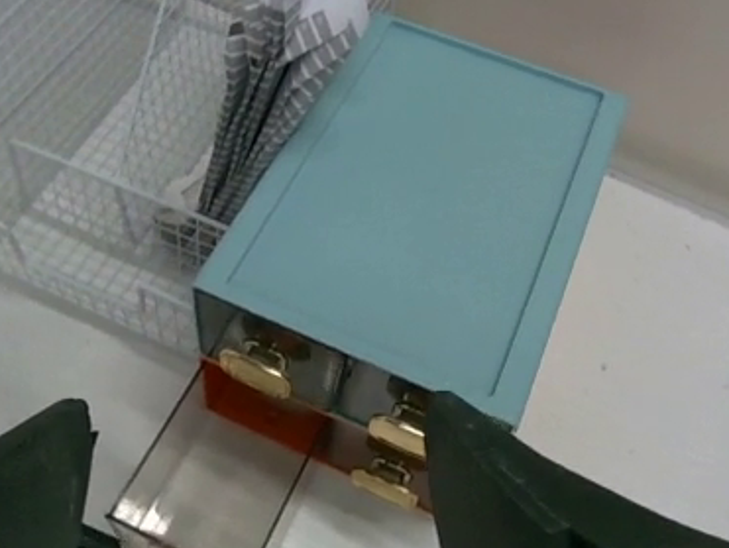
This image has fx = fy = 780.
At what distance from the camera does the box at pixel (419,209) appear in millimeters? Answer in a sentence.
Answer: The depth is 409 mm.
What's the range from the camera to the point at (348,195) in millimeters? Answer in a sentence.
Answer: That's 408 mm.
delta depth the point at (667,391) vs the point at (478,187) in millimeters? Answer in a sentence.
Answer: My estimate is 115 mm.
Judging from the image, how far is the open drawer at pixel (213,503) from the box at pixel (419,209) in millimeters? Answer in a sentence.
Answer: It comes to 211 mm.
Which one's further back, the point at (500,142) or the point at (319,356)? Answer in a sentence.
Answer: I'd go with the point at (500,142).
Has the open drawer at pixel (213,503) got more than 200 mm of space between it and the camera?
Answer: Yep
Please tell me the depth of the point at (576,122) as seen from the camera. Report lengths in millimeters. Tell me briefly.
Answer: Estimated at 458 mm.
